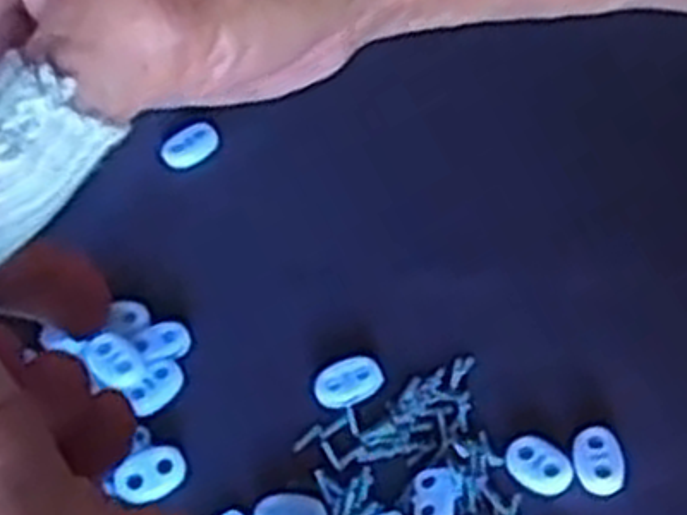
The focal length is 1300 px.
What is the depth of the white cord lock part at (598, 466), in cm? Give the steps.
Edges: (598, 425), (598, 497)
Actual size ≈ 2.3 cm
Size in the image = 497 − 425 = 72 px
Depth = focal length × actual size / size in the image = 1300 × 2.3 / 72 = 41.5 cm
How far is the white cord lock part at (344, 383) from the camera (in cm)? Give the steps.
Edges: (315, 400), (380, 367)
Actual size ≈ 2.5 cm
Size in the image = √((380 − 315)² + (400 − 367)²) = 73 px
Depth = focal length × actual size / size in the image = 1300 × 2.5 / 73 = 44.5 cm
